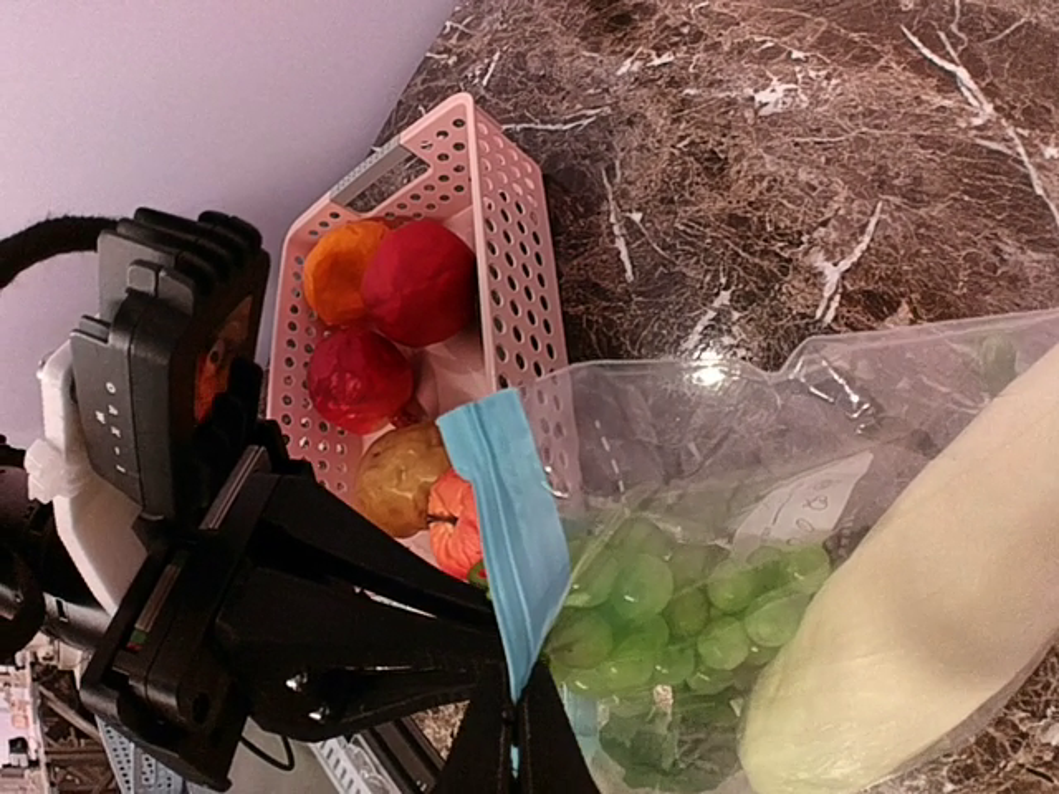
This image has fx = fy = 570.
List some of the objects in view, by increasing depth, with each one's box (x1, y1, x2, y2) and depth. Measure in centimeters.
1. red apple: [361, 220, 477, 347]; 32.7 cm
2. red apple: [308, 328, 414, 435]; 35.6 cm
3. pink plastic basket: [268, 94, 568, 501]; 36.6 cm
4. orange fruit: [304, 220, 389, 326]; 38.3 cm

